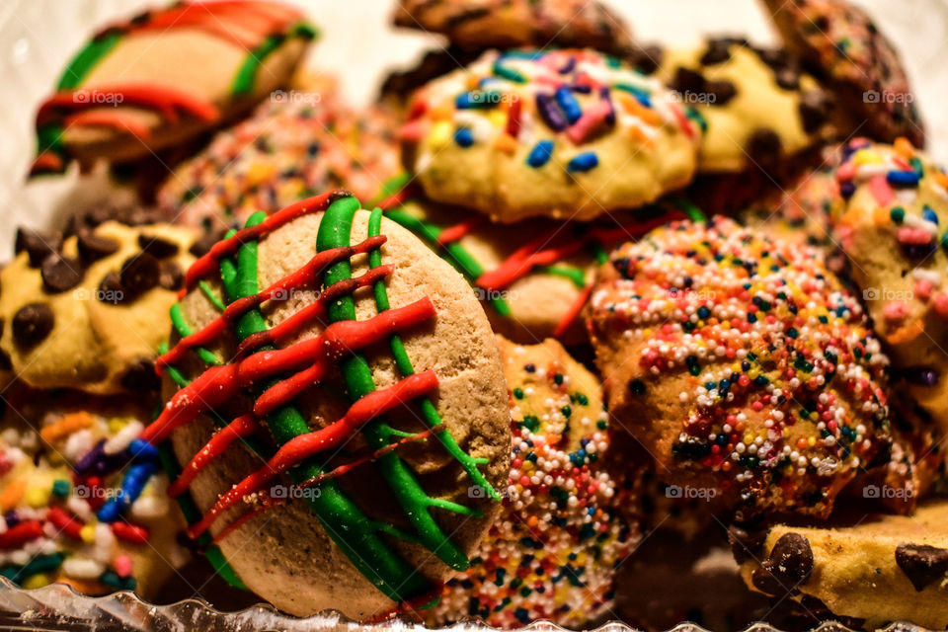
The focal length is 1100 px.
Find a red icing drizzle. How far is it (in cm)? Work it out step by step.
Pixel: (320, 440)
Endpoints: (188, 529), (433, 371)
Size in pixels = sqrt((433 - 188)**2 + (529 - 371)**2) = 292 px
Real size ~ 3.5 cm
Depth = focal length * real size / size in pixels = 1100 * 3.5 / 292 = 13.2 cm
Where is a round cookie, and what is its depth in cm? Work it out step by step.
Pixel: (336, 411)
Endpoints: (288, 206), (380, 612)
Size in pixels = sqrt((380 - 288)**2 + (612 - 206)**2) = 416 px
Real size ~ 5.2 cm
Depth = focal length * real size / size in pixels = 1100 * 5.2 / 416 = 13.8 cm
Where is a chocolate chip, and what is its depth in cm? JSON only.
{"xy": [785, 566], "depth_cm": 14.2}
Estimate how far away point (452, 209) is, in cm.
17.3
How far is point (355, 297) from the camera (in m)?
0.14
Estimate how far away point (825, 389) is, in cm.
14.9
